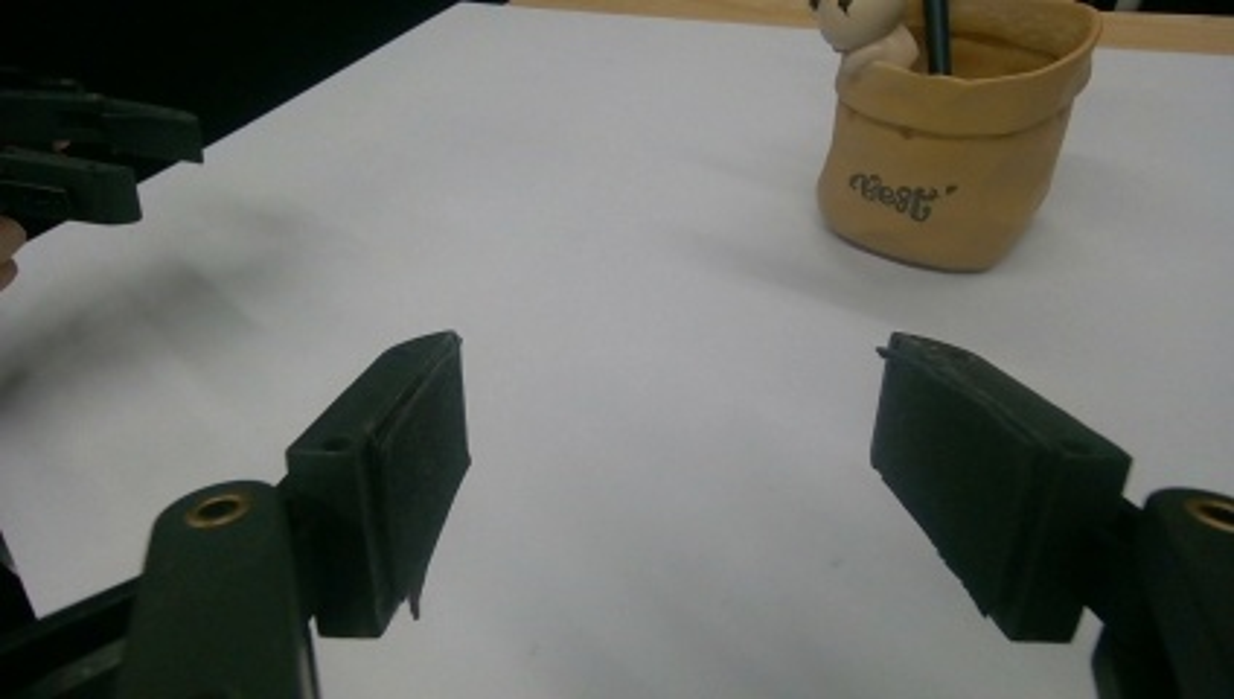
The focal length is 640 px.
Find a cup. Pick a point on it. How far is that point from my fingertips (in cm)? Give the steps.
Where the fingertips would meet: pixel (665, 386), depth ≈ 11.2 cm
Cup: pixel (935, 176), depth ≈ 21.4 cm
Forward = object depth - fingertip depth = 21.4 - 11.2 = 10.2 cm
Right of the fingertips ≈ 10.0 cm
Down from the fingertips ≈ -6.5 cm
Distance = √(forward² + right² + down²) = √(10.2² + 10.0² + (-6.5)²) = 15.7 cm
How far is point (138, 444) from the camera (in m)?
0.274
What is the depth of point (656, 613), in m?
0.181
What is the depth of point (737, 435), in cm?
21.6
